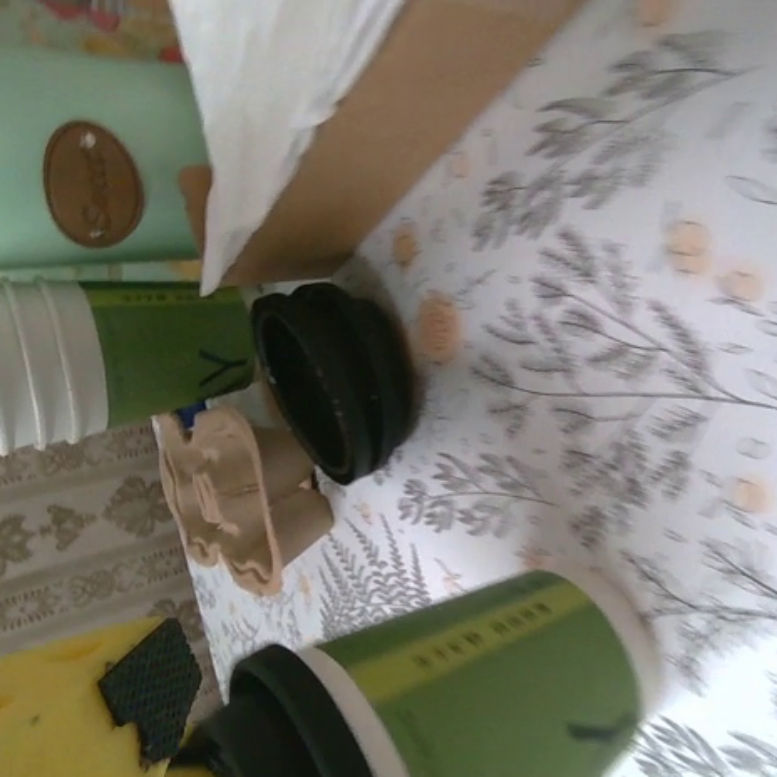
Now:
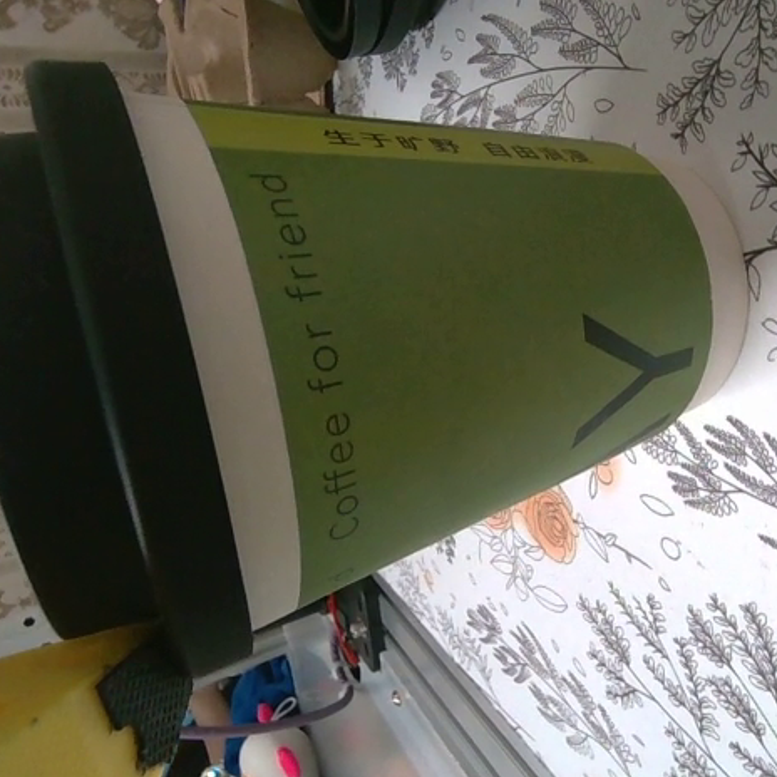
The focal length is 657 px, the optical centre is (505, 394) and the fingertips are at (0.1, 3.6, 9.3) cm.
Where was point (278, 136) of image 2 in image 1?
[396, 675]
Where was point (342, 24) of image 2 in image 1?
[344, 465]
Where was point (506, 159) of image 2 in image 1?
[508, 635]
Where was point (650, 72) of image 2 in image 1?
[560, 507]
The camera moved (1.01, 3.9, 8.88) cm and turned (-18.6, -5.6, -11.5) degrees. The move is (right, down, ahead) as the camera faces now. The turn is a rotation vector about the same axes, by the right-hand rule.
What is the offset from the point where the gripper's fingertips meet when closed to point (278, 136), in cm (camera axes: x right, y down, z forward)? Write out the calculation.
Match in image 1: (396, 675)
Lens distortion: small
Corrected for the turn = (396, 675) rotated by (18.6, 5.6, 11.5) degrees = (438, 427)
Parallax in y = 427 − 136 = 291 px
Pixels from centre = 427 − 394 = 33 px
Depth = (focal length × move down − pixels from centre × move ahead) / parallax = (657 × 3.9 − 33 × 8.88) / 291 = (2562.3 − 293.04) / 291 = 2269.26 / 291 = 7.8 cm
Right of the camera = (x − centre x) × depth / focal length = (278 − 505) × 7.8 / 657 = -2.7 cm
Down from the camera = (y − centre y) × depth / focal length = (136 − 394) × 7.8 / 657 = -3.1 cm
Offset = (right, down, depth) − fingertips = (-2.7, -3.1, 7.8) − (0.1, 3.6, 9.3) = (-2.8, -6.7, -1.5) cm
Would the fingertips close on that exact spot? no
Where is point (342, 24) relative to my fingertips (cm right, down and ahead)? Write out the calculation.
Match in image 1: (344, 465)
Lens distortion: small
Corrected for the turn = (344, 465) rotated by (18.6, 5.6, 11.5) degrees = (418, 223)
Parallax in y = 223 − 24 = 199 px
Pixels from centre = 223 − 394 = -171 px
Depth = (focal length × move down − pixels from centre × move ahead) / parallax = (657 × 3.9 − (-171) × 8.88) / 199 = (2562.3 − (-1518.48)) / 199 = 4080.78 / 199 = 20.5 cm
Right of the camera ≈ -5.2 cm
Down from the camera ≈ -11.7 cm
Offset = (right, down, depth) − fingertips = (-5.2, -11.7, 20.5) − (0.1, 3.6, 9.3) = (-5.3, -15.3, 11.2) cm
Would the fingertips close on that exact spot? no
